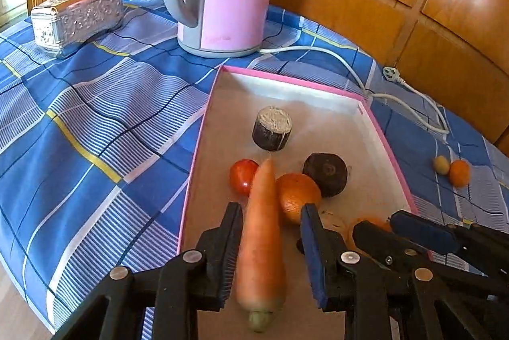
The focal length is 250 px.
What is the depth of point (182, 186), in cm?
18.7
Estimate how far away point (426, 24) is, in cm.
38.9
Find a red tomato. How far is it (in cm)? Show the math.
Pixel: (243, 176)
Endpoints: (235, 192), (247, 158)
Size in pixels = √((247 − 235)² + (192 − 158)²) = 36 px
Real size ≈ 2.7 cm
Depth = focal length × real size ÷ size in pixels = 250 × 2.7 ÷ 36 = 18.8 cm
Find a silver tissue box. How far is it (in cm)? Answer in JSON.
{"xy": [77, 19], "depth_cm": 27.6}
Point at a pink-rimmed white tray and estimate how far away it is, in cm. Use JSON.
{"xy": [386, 146], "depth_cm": 24.5}
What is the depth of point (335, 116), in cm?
30.0
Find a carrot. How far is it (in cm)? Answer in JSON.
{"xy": [261, 246], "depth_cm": 13.3}
